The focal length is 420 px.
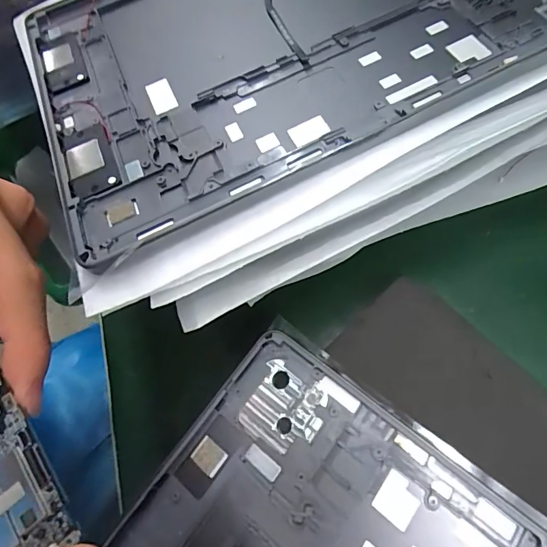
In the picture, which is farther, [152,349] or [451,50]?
[152,349]

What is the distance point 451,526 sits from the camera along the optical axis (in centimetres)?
15.4

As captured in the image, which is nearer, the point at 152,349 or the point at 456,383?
the point at 456,383

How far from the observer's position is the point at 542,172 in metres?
0.207

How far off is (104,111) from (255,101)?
0.225 ft

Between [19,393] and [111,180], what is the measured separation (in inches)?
3.26

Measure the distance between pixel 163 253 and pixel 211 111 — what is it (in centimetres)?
6.8

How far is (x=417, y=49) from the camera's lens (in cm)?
16.5

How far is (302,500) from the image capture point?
16.9cm

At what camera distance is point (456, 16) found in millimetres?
170

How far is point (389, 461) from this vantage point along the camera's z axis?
16.6 centimetres

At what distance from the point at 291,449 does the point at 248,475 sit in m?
0.020

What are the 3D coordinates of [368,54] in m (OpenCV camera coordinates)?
(0.042, -0.097, 0.171)

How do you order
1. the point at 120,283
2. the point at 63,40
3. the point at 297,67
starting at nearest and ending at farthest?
the point at 120,283
the point at 297,67
the point at 63,40

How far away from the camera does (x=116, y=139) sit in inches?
7.05

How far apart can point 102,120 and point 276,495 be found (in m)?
0.171

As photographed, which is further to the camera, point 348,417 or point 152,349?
point 152,349

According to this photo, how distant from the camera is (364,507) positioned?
6.44 inches

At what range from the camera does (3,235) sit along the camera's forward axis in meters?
0.163

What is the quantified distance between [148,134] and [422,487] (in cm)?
17.8

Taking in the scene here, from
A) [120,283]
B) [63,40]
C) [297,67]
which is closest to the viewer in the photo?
[120,283]

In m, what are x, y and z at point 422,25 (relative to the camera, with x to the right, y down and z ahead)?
(0.068, -0.113, 0.171)

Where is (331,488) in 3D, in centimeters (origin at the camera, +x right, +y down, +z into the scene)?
(2.3, 8.1, 16.8)
